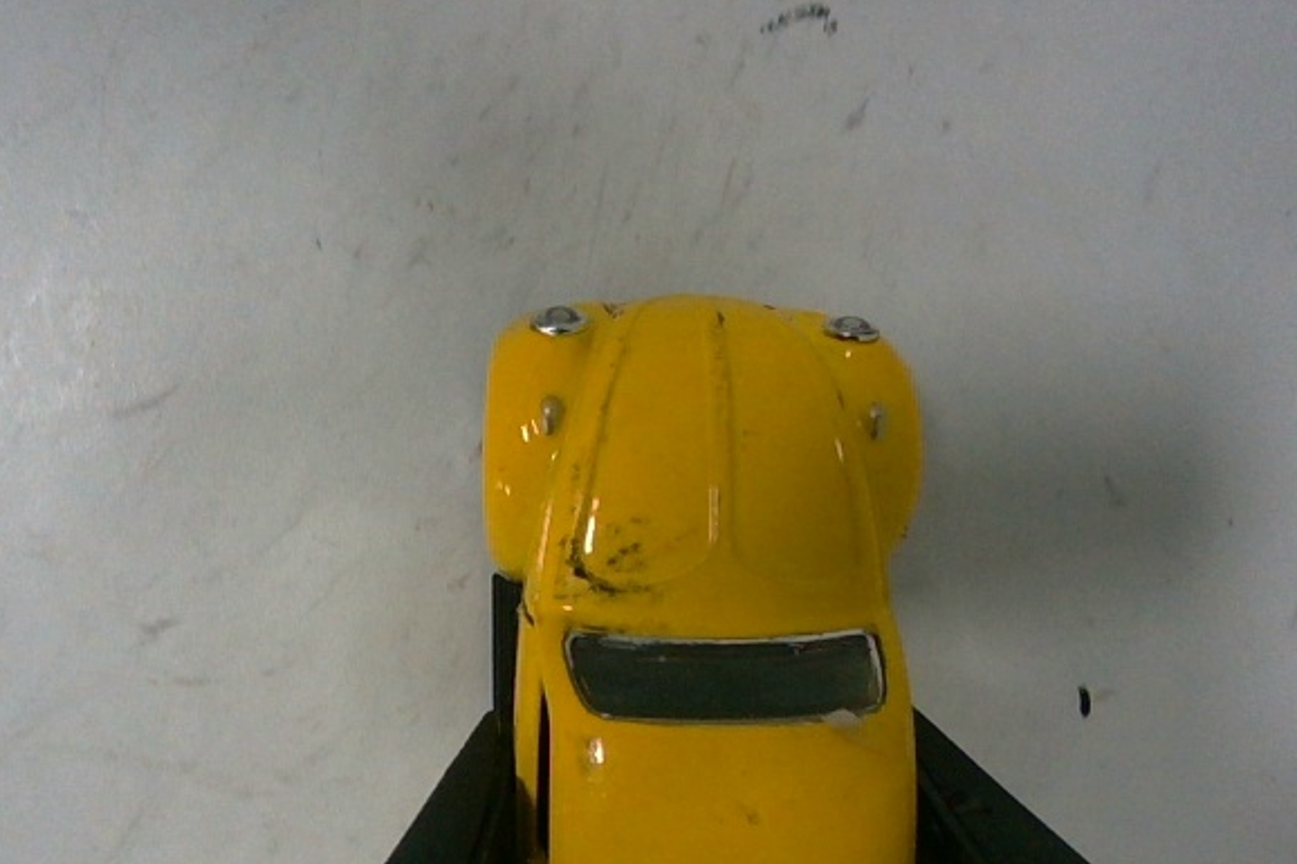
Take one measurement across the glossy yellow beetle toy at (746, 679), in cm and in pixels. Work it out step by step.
Physical size ≈ 3.6 cm
Edge pixels: (517, 679), (905, 679)
Apparent size = 905 - 517 = 388 px
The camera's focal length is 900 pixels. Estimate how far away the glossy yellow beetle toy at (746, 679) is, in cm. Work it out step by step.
Depth = focal length · physical size / apparent size = 900 · 3.6 / 388 = 8.4 cm
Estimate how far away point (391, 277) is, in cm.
10.2
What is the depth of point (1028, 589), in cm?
12.1
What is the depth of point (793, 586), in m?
0.082
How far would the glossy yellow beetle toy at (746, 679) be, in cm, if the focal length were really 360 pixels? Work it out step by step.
Depth = focal length · physical size / apparent size = 360 · 3.6 / 388 = 3.3 cm
